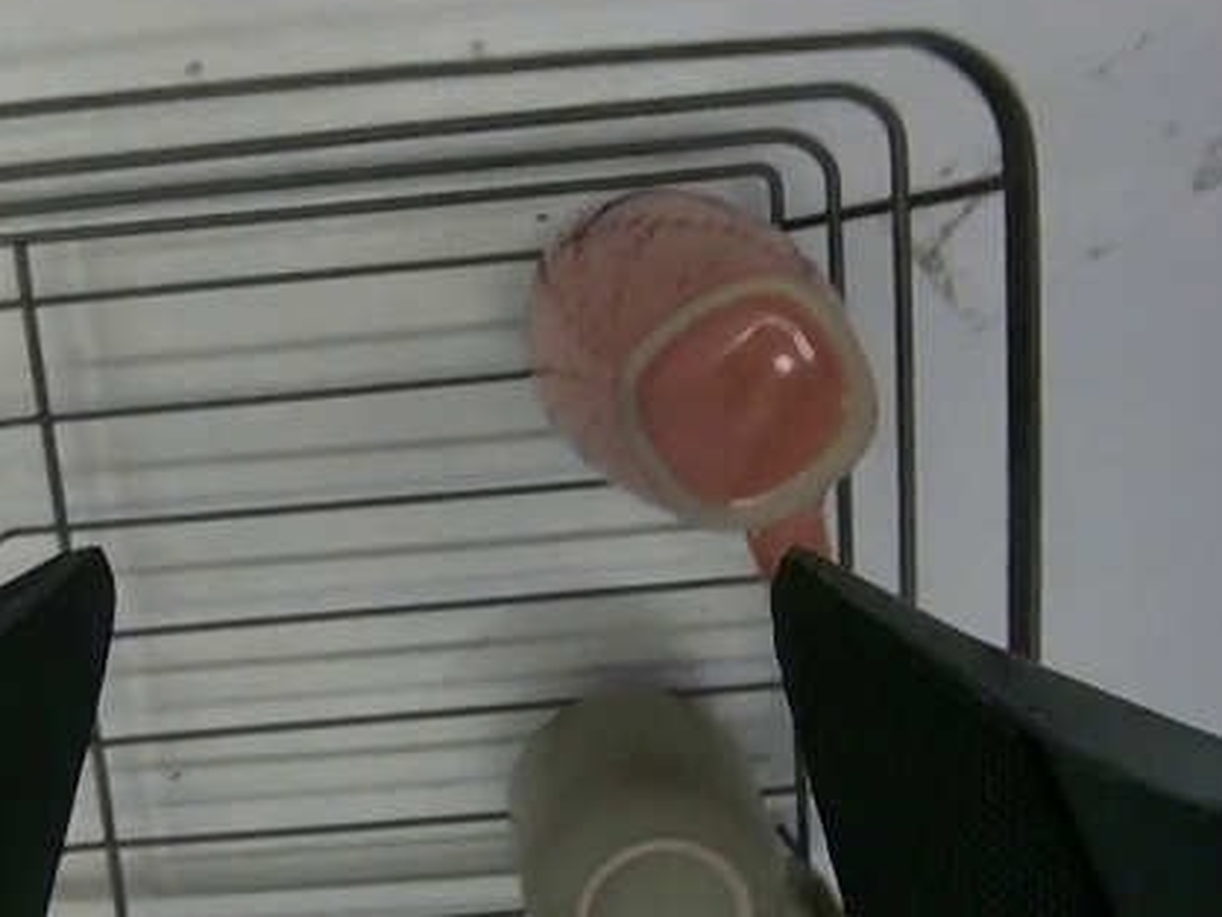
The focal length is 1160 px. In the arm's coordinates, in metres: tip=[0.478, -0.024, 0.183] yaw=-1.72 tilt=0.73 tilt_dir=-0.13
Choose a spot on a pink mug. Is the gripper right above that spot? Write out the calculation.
Pink mug: pixel (710, 379)
Where the gripper would land: (449, 369)
Error right in the picture ≈ 0.046 m
Error up in the picture ≈ 0.013 m
Picture right, in the arm's axes = (cos(yaw), sin(yaw)) = (cos(-1.72), sin(-1.72)) = (-0.149, -0.989)
Picture up, in the arm's axes = (-sin(yaw), cos(yaw)) = (0.989, -0.149)
Move = error right × picture right + error up × picture up = 0.046 × (-0.149, -0.989) + 0.013 × (0.989, -0.149) = (0.006, -0.047) m
New position = tip + move = (0.478, -0.024) + (0.006, -0.047) = (0.484, -0.071) m
Distance to move = √(0.006² + (-0.047)²) = 0.047 m
Lined up (within 0.02 m)? 0.047 ≥ 0.02, so no
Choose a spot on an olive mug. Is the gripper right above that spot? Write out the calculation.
Olive mug: pixel (649, 880)
Where the gripper would land: (449, 369)
Error right in the picture ≈ 0.045 m
Error up in the picture ≈ -0.105 m
Picture right, in the arm's axes = (cos(yaw), sin(yaw)) = (cos(-1.72), sin(-1.72)) = (-0.149, -0.989)
Picture up, in the arm's axes = (-sin(yaw), cos(yaw)) = (0.989, -0.149)
Move = error right × picture right + error up × picture up = 0.045 × (-0.149, -0.989) + (-0.105) × (0.989, -0.149) = (-0.111, -0.029) m
New position = tip + move = (0.478, -0.024) + (-0.111, -0.029) = (0.367, -0.053) m
Distance to move = √((-0.111)² + (-0.029)²) = 0.115 m
Lined up (within 0.02 m)? 0.115 ≥ 0.02, so no
